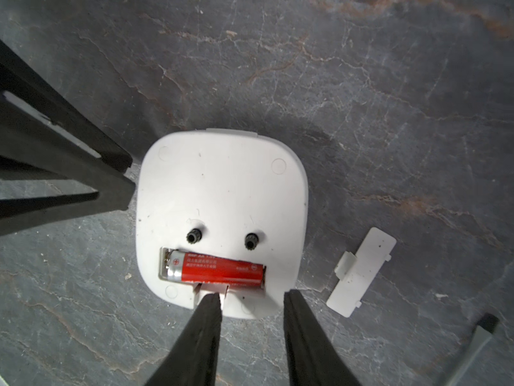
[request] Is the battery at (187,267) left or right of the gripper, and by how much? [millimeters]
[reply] 36 to the left
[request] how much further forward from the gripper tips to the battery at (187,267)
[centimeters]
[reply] 2.2
